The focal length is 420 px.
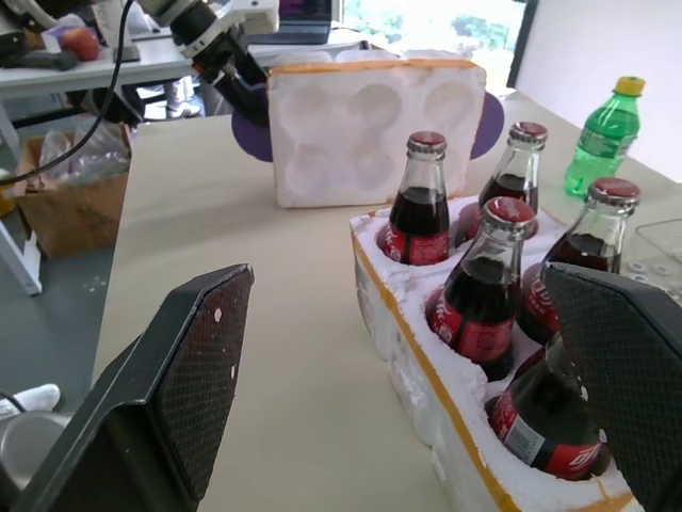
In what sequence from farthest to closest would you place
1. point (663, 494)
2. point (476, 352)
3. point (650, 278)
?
point (650, 278) → point (476, 352) → point (663, 494)

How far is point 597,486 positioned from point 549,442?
28 millimetres

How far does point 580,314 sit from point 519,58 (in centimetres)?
120.6

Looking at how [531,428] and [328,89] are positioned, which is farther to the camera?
[328,89]

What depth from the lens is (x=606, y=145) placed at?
52.9 cm

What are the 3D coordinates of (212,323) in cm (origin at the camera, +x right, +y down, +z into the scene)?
(-2.2, 1.2, 7.6)

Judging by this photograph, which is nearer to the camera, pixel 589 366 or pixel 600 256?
pixel 589 366

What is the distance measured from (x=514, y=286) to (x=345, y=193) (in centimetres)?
31.4

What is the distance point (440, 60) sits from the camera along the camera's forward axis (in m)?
0.468

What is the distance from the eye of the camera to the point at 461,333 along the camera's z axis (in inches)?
10.51

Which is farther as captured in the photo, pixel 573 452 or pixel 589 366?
pixel 573 452

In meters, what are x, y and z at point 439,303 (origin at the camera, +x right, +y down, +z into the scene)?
(0.070, 0.033, 0.287)

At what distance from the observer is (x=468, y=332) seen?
0.264 meters

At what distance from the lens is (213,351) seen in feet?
0.248

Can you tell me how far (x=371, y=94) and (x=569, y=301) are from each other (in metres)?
0.423

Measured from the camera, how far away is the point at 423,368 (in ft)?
0.875

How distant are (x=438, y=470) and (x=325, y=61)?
407mm

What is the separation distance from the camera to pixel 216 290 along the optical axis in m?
0.080

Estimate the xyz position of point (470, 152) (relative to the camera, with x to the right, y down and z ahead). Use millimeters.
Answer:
(170, -131, 534)

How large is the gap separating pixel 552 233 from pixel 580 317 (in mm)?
306

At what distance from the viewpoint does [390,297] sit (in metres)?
0.309

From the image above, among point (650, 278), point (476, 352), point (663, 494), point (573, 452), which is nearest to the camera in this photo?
point (663, 494)

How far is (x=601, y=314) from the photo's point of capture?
79 millimetres
